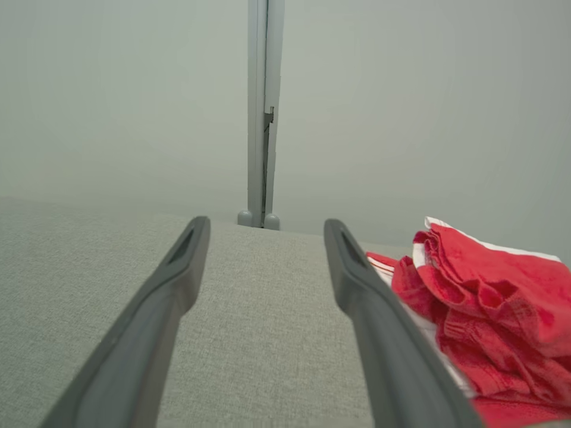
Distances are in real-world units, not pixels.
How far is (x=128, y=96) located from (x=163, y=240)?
483mm

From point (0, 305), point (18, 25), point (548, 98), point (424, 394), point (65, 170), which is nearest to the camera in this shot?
point (424, 394)

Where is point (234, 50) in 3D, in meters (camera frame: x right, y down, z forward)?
(-0.106, -0.342, 0.593)

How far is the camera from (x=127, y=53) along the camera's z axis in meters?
0.630

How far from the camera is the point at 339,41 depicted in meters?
0.558

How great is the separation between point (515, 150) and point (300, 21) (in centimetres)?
50.0

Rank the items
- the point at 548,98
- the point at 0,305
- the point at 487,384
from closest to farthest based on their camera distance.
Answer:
the point at 487,384, the point at 0,305, the point at 548,98

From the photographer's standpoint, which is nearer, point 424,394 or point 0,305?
point 424,394

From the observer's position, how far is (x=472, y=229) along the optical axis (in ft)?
2.222

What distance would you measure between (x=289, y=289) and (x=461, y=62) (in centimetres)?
53.5

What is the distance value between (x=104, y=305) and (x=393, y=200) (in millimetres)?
602

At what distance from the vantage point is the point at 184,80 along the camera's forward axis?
637mm

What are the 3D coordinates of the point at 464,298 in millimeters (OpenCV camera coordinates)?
(130, 61, 215)

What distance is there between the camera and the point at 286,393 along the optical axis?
0.214m

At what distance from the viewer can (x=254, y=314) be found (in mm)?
278

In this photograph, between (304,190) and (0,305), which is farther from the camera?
(304,190)

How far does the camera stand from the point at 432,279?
25.6 cm

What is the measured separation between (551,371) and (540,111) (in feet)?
1.809

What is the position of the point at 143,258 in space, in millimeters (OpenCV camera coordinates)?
(-173, 53, 343)

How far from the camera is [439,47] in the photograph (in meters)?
0.536

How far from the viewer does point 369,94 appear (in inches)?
23.24

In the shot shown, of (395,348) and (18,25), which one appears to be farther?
(18,25)

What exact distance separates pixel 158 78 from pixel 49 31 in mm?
299
